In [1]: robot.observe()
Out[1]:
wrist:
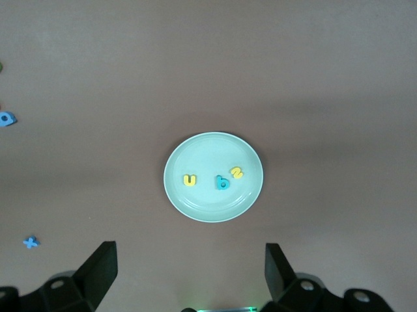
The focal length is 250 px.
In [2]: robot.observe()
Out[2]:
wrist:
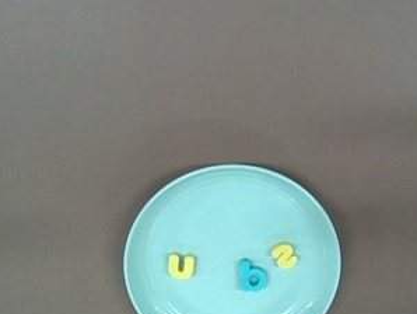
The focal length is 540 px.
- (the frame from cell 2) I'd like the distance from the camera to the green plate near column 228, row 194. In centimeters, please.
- Depth: 49.4 cm.
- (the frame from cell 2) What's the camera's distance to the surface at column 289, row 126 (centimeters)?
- 48.1 cm or so.
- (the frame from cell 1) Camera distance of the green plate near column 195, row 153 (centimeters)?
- It's about 50.2 cm away.
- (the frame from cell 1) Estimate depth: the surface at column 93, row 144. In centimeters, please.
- Estimated at 49.1 cm.
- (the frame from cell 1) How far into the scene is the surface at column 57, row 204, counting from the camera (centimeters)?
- I'd say 53.4 cm.
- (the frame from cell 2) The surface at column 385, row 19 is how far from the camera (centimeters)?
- Its depth is about 45.4 cm.
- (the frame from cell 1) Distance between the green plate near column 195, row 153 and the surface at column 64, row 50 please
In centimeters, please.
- Around 29.4 cm.
